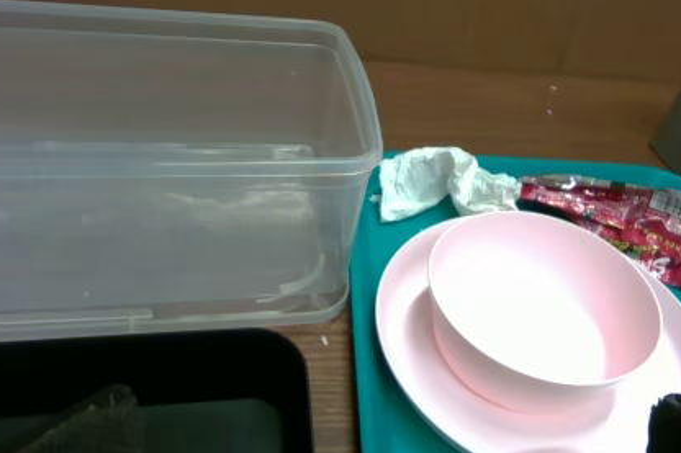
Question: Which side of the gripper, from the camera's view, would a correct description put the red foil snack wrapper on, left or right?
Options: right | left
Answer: right

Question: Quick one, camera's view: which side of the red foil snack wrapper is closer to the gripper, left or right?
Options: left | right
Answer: left

